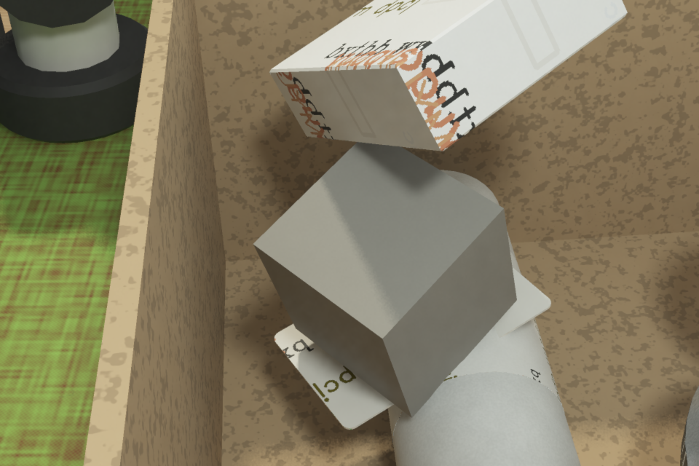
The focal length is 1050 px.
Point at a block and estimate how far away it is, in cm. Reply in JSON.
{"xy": [392, 269], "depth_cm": 31.1}
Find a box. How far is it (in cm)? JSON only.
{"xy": [432, 65], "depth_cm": 28.3}
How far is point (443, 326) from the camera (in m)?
0.325
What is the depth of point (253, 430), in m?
0.405
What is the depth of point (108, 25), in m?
0.562
